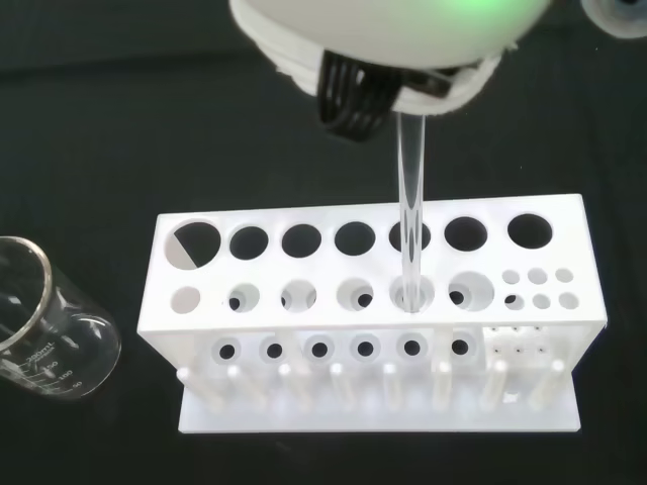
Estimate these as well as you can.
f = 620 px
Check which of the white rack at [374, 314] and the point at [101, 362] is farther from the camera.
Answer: I think the point at [101, 362].
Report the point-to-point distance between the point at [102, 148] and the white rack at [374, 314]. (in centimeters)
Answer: Straight line: 30 cm.
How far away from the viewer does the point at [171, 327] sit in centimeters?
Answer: About 31 cm from the camera.
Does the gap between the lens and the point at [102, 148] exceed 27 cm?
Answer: Yes.
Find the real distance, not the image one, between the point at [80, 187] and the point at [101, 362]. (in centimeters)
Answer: Around 16 cm, point to point.
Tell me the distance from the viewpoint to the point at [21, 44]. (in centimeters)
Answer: Estimated at 56 cm.
